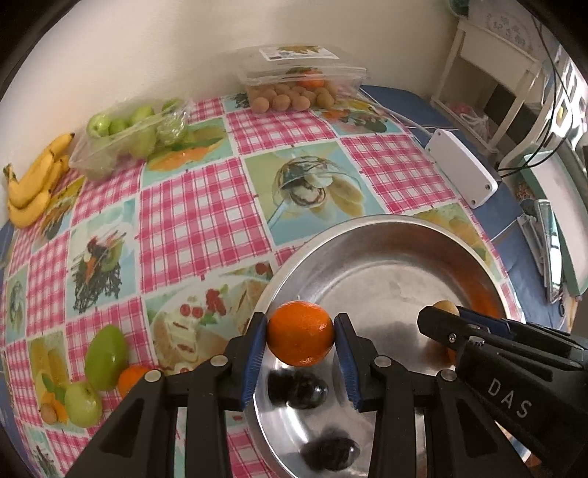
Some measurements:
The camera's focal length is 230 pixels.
farther one between the wide round steel bowl at pixel column 386, row 235 and the round orange mandarin at pixel column 300, row 333 = the wide round steel bowl
closer to viewer the spot at pixel column 304, row 67 vs the spot at pixel column 363, row 278 = the spot at pixel column 363, row 278
sensor-to-spot at pixel column 317, row 272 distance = 16.2 cm
real distance the wide round steel bowl at pixel column 386, row 235 to the round orange mandarin at pixel column 300, row 333 = 11.0 cm
the spot at pixel column 152, row 202 to the spot at pixel column 290, row 398 depth separation = 7.5 cm
sensor-to-spot at pixel column 298, row 173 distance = 22.2 cm
